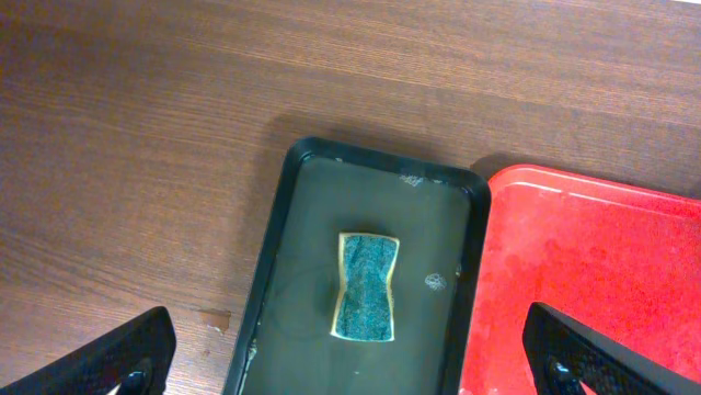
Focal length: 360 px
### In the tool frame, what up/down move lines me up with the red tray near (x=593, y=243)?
down by 11.9 centimetres

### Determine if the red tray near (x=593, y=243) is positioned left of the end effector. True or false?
false

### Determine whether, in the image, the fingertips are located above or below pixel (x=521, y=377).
above

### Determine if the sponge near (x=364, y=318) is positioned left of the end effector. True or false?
false

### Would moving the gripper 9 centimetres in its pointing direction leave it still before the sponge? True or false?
true

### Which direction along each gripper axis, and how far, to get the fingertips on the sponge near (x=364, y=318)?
right by 1.2 centimetres, then down by 15.5 centimetres, then forward by 15.8 centimetres

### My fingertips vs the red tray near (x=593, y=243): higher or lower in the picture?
lower

